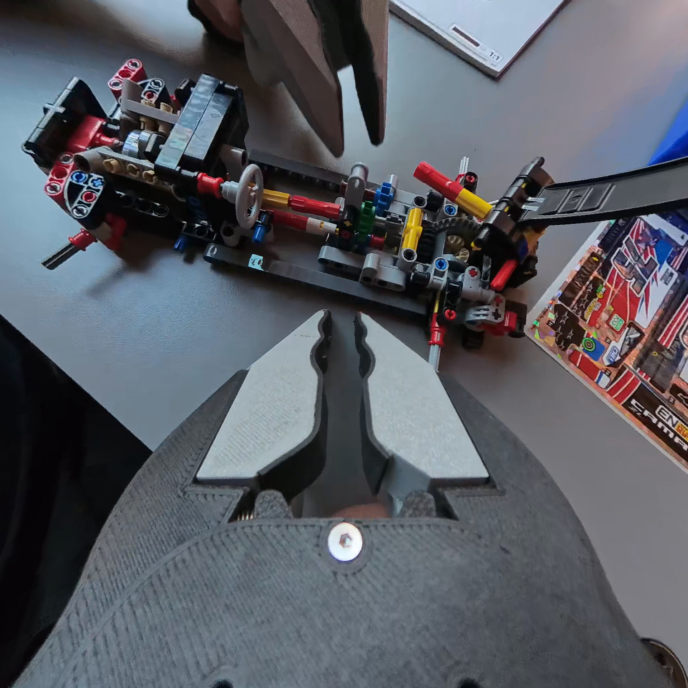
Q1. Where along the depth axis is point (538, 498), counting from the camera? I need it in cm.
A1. 6

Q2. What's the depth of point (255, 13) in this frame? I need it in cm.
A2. 11

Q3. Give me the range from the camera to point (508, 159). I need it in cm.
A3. 20

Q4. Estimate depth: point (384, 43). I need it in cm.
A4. 14

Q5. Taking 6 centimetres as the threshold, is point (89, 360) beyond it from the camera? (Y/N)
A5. Y

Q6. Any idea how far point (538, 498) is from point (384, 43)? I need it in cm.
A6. 19

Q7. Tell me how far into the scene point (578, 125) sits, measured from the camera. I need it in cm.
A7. 21

